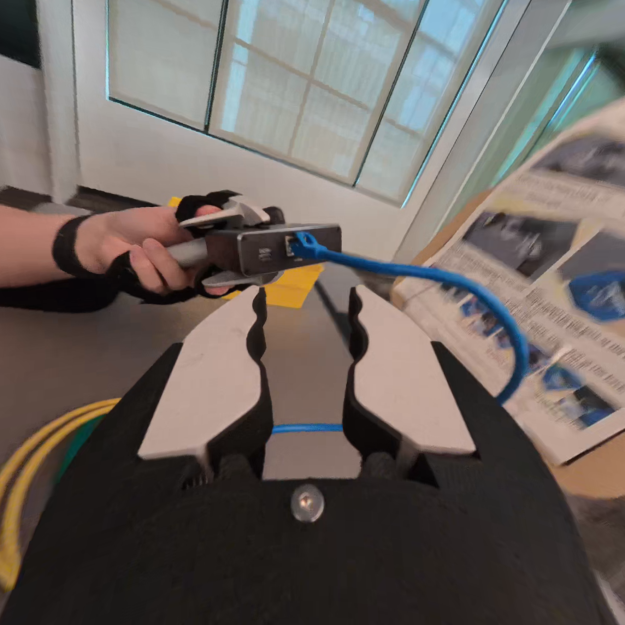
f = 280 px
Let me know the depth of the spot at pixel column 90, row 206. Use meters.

About 2.19m

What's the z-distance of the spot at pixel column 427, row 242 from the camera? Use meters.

About 3.28m

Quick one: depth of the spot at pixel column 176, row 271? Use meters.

About 0.25m

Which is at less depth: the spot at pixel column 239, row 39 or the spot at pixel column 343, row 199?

The spot at pixel column 239, row 39

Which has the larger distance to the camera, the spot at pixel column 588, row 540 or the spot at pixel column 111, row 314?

The spot at pixel column 588, row 540

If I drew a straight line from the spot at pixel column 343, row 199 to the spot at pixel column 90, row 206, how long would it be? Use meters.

About 2.29m

